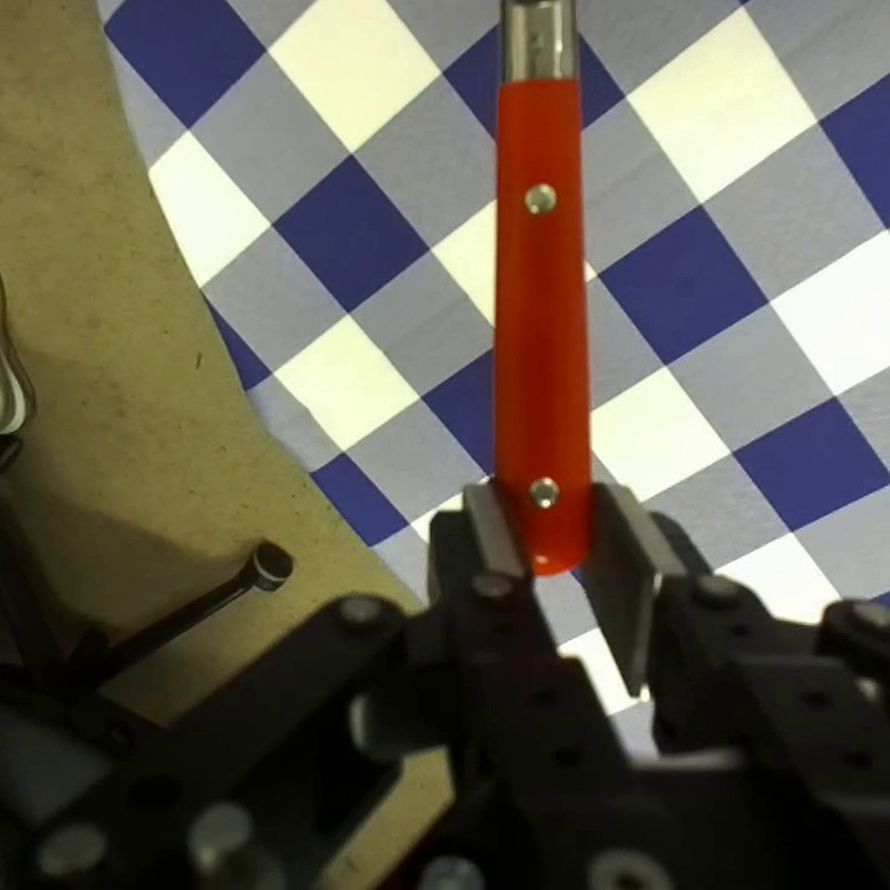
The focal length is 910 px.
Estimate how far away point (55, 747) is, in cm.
102.9
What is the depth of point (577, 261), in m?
0.166
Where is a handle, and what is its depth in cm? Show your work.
Position in the image: (540, 297)
Opposite edges: (542, 77), (542, 574)
Size in pixels = 574 - 77 = 497 px
Physical size ≈ 9.0 cm
Distance = focal length · physical size / size in pixels = 910 · 9.0 / 497 = 16.5 cm
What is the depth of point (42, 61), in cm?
110.9
